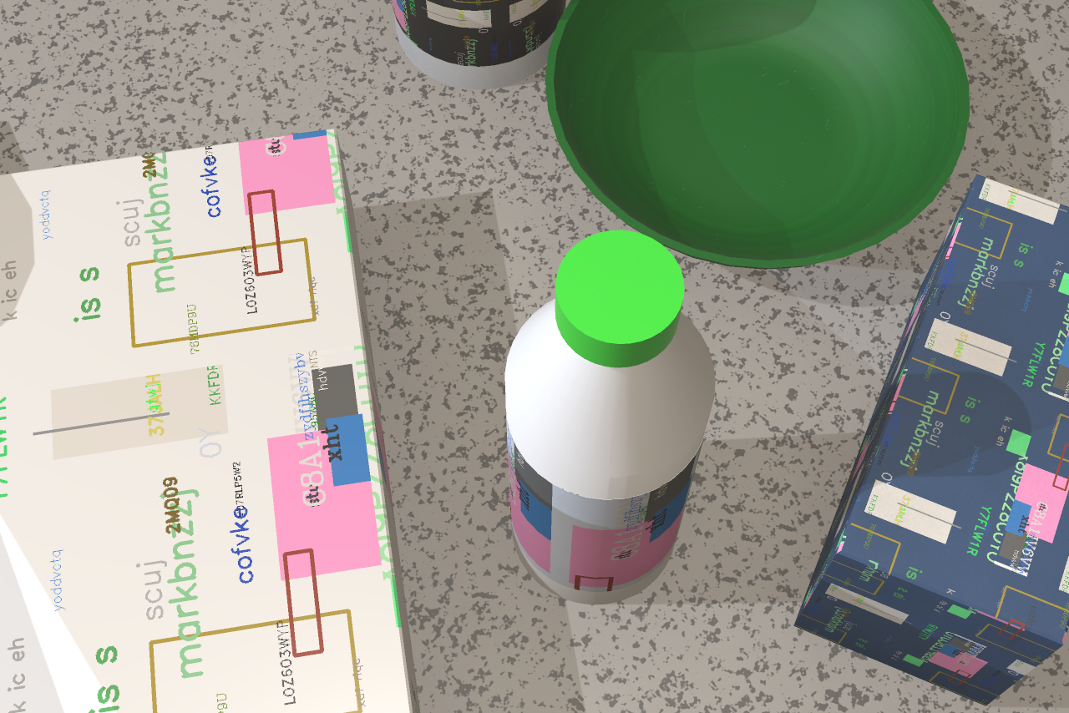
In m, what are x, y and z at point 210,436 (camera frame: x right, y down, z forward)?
(-0.099, 0.024, 0.459)

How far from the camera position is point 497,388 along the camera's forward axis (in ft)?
1.721

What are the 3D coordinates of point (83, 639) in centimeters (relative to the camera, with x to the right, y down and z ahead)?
(-13.0, 8.2, 43.2)

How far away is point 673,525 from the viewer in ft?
1.482

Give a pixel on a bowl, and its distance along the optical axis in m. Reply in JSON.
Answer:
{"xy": [759, 120], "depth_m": 0.567}

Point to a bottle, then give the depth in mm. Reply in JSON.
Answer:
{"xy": [605, 420], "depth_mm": 371}

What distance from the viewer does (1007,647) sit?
425 millimetres

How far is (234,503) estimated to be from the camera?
45.0 centimetres

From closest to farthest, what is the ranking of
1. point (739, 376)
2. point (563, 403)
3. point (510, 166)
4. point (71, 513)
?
point (563, 403), point (71, 513), point (739, 376), point (510, 166)

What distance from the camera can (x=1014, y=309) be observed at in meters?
0.449

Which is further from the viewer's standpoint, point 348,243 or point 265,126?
point 265,126

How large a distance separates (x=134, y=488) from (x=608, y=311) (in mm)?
181

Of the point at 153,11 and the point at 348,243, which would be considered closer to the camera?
the point at 348,243

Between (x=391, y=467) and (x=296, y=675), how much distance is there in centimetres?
10.1

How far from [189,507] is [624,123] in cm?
22.2

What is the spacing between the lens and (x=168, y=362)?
0.470 metres

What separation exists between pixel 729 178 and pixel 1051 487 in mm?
183

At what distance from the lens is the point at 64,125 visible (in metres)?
0.571

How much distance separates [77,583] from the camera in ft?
1.442
